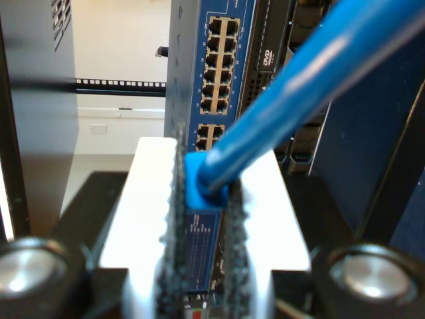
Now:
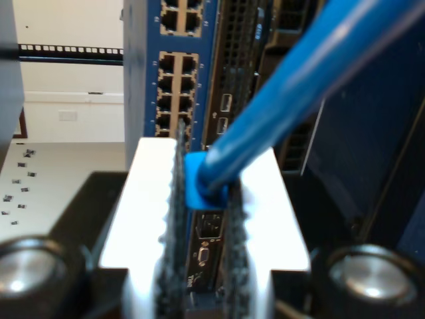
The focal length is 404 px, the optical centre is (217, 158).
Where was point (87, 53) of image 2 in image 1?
[127, 86]
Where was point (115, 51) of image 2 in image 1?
[151, 84]
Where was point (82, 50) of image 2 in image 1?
[122, 83]
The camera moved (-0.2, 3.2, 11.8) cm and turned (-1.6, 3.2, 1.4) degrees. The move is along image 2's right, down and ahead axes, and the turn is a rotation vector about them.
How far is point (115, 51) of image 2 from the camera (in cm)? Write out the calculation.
Same point in image 1: (151, 84)
Lens distortion: small
With the camera's turn undone = (151, 84) rotated by (1.6, -3.2, -1.4) degrees = (125, 73)
Parallax in y = 73 − 51 = 22 px
Pixels from centre = 73 − 158 = -85 px
Depth = (focal length × move down − pixels from centre × move ahead) ÷ parallax = (404 × 3.2 − (-85) × 11.8) ÷ 22 = (1292.8 − (-1003)) ÷ 22 = 2295.8 ÷ 22 = 104.4 cm
